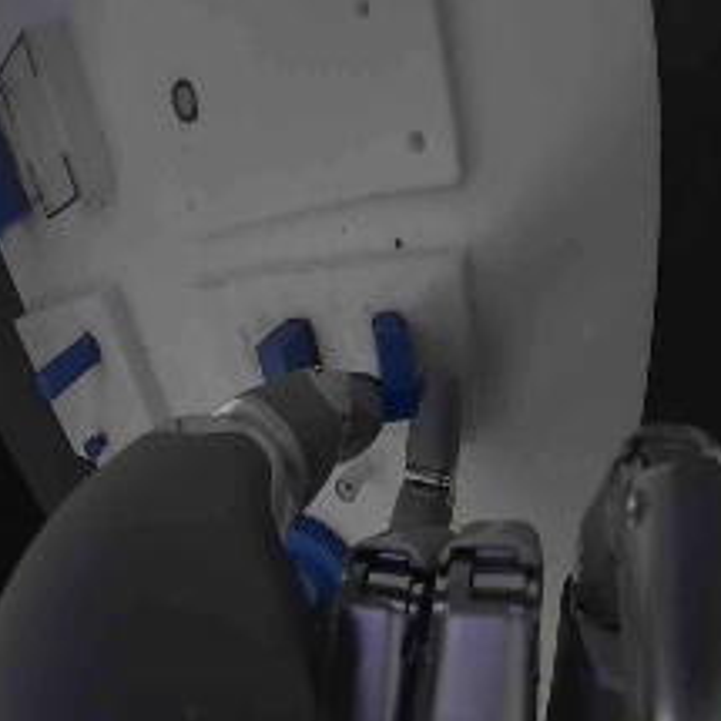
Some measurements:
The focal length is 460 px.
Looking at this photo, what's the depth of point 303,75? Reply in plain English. Point 303,75 appears at a camera distance of 12.2 centimeters.
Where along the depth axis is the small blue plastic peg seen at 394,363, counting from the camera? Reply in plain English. The z-distance from the camera to the small blue plastic peg seen at 394,363 is 13.6 centimeters.
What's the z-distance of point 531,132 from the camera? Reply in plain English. The distance from the camera to point 531,132 is 11.1 centimeters.
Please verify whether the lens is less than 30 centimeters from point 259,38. yes
